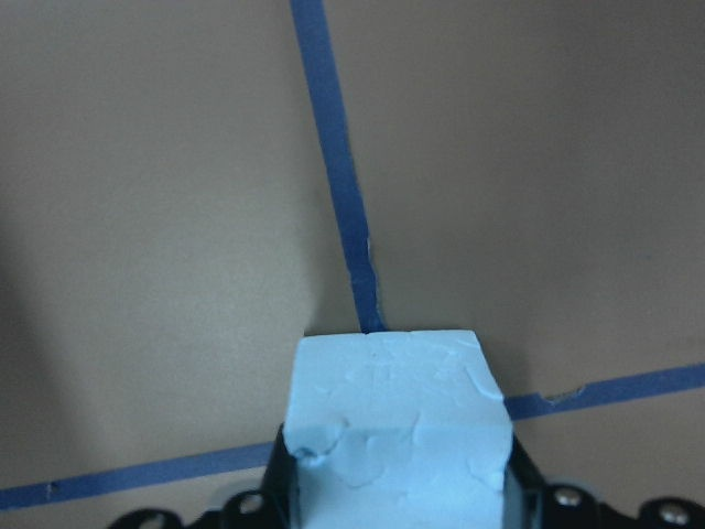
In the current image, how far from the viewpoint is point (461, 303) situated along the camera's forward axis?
7.06 inches

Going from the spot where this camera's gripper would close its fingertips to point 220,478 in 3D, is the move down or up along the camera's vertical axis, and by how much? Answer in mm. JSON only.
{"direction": "down", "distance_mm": 26}

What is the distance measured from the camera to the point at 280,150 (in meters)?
0.168

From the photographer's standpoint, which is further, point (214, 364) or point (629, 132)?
point (214, 364)

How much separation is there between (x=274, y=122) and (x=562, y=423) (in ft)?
0.488

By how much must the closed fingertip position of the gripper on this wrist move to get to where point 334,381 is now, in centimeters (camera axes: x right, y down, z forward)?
(-1.8, -2.4, -1.1)

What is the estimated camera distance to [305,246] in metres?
0.176

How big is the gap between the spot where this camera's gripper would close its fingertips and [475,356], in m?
0.039

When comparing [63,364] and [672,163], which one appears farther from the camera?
[63,364]

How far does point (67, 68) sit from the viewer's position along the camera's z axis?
163 millimetres

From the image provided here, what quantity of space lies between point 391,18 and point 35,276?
15.0 cm

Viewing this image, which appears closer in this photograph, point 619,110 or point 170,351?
point 619,110

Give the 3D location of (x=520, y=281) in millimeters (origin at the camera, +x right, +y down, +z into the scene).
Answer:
(57, 6, 177)

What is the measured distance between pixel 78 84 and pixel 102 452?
135 mm

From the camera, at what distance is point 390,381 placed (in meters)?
0.148

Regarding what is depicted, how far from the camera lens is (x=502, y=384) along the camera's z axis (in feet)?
0.611

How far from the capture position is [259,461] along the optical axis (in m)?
0.197

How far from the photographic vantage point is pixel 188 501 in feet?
0.664

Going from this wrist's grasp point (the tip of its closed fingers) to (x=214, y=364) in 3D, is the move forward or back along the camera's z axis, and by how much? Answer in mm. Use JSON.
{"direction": "forward", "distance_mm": 27}

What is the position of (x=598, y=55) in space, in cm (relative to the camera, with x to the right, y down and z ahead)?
(7.6, -6.5, 15.8)

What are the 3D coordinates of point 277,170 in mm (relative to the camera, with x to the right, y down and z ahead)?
(-26, -31, 170)

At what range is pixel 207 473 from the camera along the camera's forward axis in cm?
19.9

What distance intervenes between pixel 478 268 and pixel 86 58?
14.5 cm

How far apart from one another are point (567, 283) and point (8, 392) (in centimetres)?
20.9

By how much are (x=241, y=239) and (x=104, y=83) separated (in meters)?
0.066
